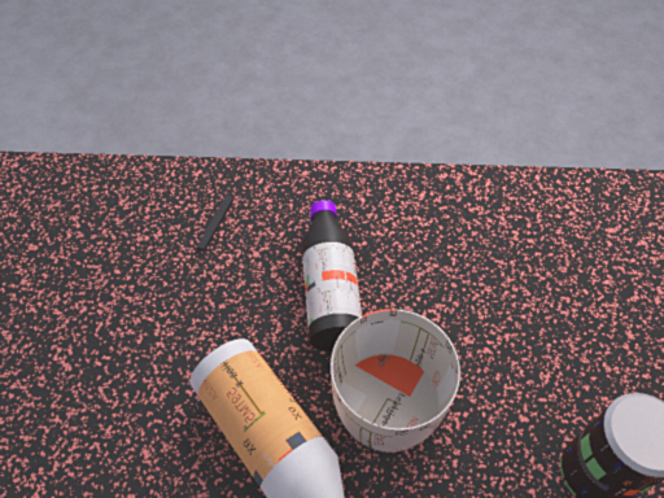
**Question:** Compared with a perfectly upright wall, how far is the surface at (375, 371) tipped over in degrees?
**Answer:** 90

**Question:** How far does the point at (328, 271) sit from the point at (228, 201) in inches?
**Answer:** 7

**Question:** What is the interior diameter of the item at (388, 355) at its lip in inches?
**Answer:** 4

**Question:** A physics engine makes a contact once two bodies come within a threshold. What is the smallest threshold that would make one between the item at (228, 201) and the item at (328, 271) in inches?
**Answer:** 4

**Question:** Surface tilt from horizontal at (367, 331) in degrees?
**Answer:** 88

